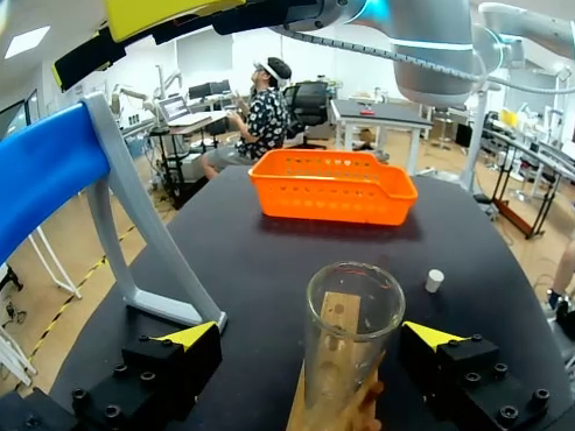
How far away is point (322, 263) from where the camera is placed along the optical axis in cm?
34.9

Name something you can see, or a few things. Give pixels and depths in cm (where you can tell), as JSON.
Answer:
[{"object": "small white stopper", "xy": [434, 280], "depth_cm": 27.1}, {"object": "black table", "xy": [260, 259], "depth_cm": 36.7}, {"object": "orange basket", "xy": [331, 191], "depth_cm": 39.9}, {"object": "test tube", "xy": [352, 322]}]

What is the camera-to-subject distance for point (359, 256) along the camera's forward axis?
357 mm

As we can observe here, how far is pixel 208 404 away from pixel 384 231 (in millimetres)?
373

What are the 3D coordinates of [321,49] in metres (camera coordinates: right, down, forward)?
(0.590, -3.347, 4.110)

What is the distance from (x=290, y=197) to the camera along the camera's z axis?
42.6 centimetres

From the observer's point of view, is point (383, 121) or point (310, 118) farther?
point (310, 118)

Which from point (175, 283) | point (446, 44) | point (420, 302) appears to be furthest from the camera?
point (175, 283)

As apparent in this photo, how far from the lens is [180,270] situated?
21.9 cm

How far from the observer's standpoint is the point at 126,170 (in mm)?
171

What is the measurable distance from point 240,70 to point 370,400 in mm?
5814

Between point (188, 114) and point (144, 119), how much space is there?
1.473 m

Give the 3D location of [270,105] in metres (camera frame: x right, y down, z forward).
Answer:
(-0.135, -0.789, 1.647)

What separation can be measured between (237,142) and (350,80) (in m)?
3.666

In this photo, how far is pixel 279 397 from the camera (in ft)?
0.622

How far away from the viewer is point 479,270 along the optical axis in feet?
0.989

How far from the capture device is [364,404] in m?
0.151

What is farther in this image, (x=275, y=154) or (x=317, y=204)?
(x=275, y=154)
